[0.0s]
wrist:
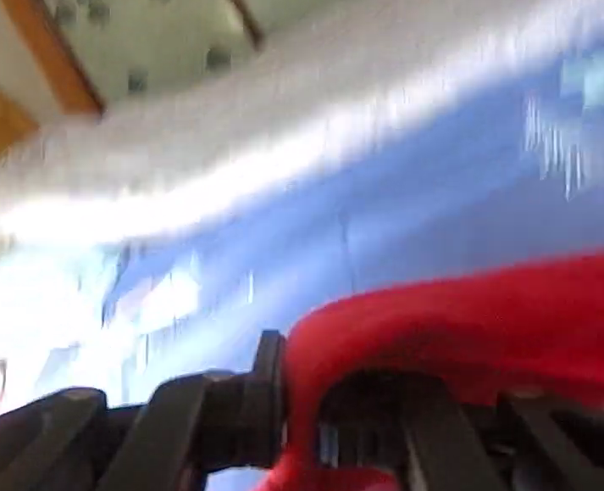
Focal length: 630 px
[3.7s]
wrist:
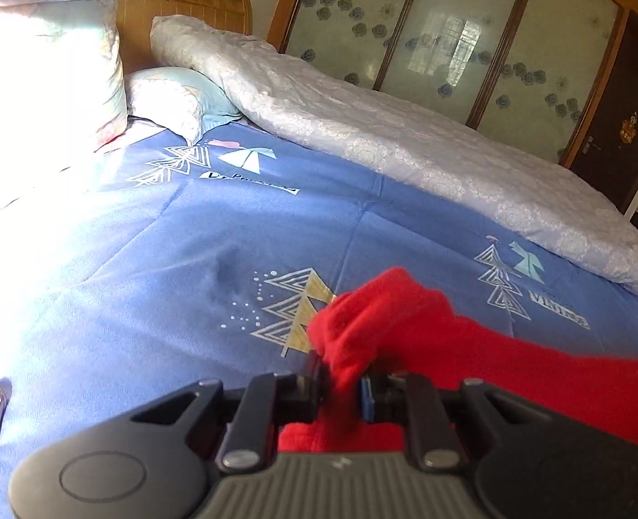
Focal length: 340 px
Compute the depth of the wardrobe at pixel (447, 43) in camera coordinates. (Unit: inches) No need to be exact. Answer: 65
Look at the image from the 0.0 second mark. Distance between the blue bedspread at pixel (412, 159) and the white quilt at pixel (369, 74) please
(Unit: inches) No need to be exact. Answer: 11
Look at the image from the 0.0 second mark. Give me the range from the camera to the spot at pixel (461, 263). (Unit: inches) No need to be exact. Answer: 22
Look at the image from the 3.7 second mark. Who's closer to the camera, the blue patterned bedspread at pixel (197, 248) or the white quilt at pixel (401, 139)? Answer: blue patterned bedspread
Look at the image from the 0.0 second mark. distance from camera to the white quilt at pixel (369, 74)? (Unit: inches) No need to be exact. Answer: 39
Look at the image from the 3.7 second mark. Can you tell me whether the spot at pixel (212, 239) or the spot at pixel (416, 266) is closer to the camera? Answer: spot at pixel (212, 239)
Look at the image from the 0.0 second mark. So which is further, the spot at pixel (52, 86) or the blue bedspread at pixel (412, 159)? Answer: spot at pixel (52, 86)
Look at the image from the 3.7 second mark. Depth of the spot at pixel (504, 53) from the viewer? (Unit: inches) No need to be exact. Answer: 61
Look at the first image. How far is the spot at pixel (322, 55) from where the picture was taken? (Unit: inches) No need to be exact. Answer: 50
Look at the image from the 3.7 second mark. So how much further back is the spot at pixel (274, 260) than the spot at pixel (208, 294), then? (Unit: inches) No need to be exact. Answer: 3
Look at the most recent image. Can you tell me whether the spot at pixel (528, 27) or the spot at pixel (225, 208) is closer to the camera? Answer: spot at pixel (225, 208)
